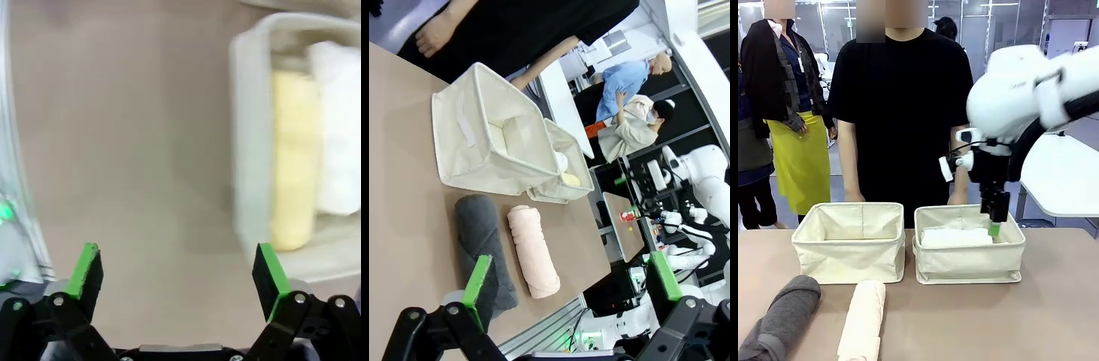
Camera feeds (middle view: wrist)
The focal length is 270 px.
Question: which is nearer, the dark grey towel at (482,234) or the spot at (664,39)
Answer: the dark grey towel at (482,234)

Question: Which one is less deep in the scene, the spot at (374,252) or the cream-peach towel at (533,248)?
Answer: the spot at (374,252)

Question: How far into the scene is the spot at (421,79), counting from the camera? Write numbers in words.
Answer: fifty-three centimetres

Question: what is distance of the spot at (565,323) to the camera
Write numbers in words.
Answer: ninety-three centimetres

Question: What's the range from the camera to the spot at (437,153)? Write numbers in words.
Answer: fifty centimetres

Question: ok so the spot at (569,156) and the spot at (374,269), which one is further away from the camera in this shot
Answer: the spot at (569,156)

